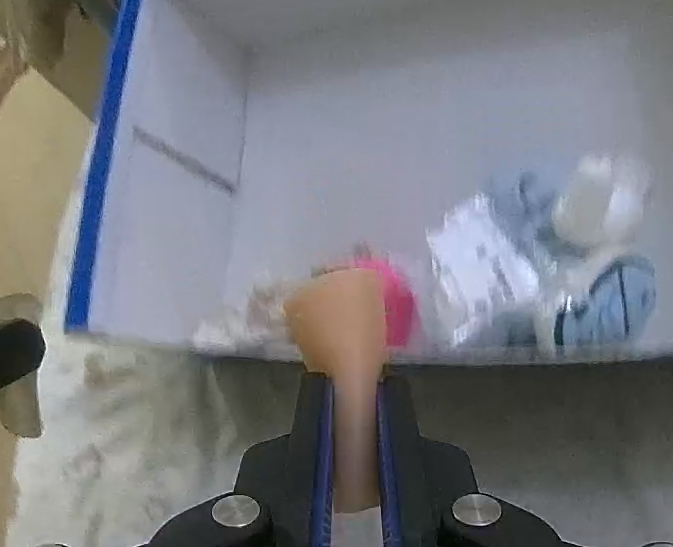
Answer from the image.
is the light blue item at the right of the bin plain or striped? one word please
striped
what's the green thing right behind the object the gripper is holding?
the thing behind the held object is bright pink, not green.
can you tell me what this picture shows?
a black gripper holds a tan, flared object at the edge of a white bin with blue trim, which has a pink item and some light blue and clear-wrapped things inside.
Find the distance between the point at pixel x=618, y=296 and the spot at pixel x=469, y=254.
Approximately 7 centimeters.
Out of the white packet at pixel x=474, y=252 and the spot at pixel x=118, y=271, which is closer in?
The white packet at pixel x=474, y=252.
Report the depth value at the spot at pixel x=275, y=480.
Approximately 9 centimeters.
